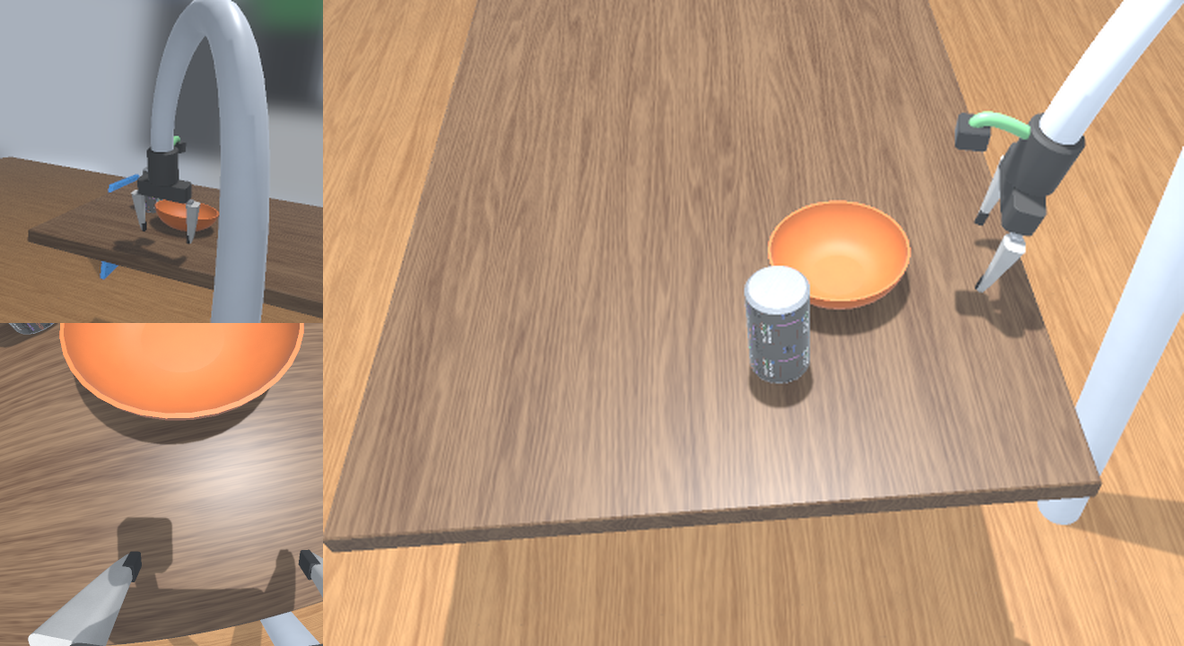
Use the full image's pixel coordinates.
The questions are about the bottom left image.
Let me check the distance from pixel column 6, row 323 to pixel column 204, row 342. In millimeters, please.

~198 millimeters

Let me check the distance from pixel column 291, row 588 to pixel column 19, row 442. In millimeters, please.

~240 millimeters

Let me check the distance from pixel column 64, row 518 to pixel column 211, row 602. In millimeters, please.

~124 millimeters

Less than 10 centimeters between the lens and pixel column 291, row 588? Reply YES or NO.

NO

